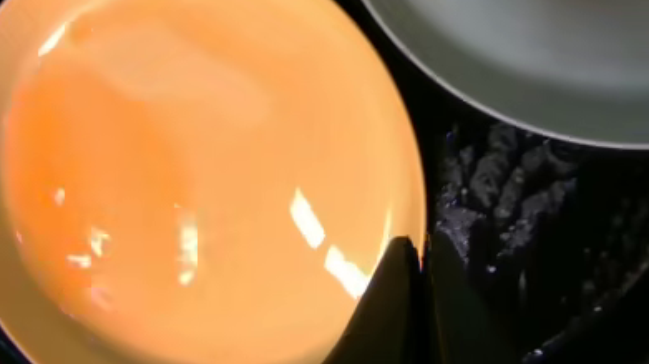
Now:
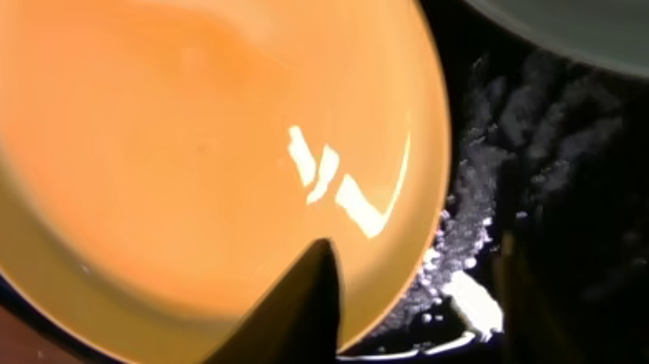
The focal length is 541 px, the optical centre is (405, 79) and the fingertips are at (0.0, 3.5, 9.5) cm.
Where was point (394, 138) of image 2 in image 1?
[377, 206]
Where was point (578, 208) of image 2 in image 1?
[543, 263]
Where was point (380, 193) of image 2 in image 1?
[365, 258]
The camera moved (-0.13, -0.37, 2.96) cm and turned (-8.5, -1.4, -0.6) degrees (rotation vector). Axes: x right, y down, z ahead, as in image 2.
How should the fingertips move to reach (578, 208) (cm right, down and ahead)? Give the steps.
Same point in image 1: (543, 263)
Lens distortion: small
With the camera's turn undone = (543, 263) rotated by (8.5, 1.4, 0.6) degrees = (550, 179)
Parallax in y = 179 − 208 = -29 px
Pixels from centre = 179 − 79 = 100 px
Depth = (focal length × move down − pixels from centre × move ahead) ÷ parallax = (541 × (-0.37) − 100 × 2.96) ÷ (-29) = (-200.17 − 296) ÷ (-29) = -496.17 ÷ (-29) = 17.1 cm
Right of the camera = (x − centre x) × depth ÷ focal length = (578 − 405) × 17.1 ÷ 541 = 5.5 cm
Down from the camera = (y − centre y) × depth ÷ focal length = (208 − 79) × 17.1 ÷ 541 = 4.1 cm
From the fingertips = (right, down, depth) − fingertips = (5.5, 4.1, 17.1) − (0.0, 3.5, 9.5) = (5.5, 0.6, 7.6) cm
Between the fingers? no
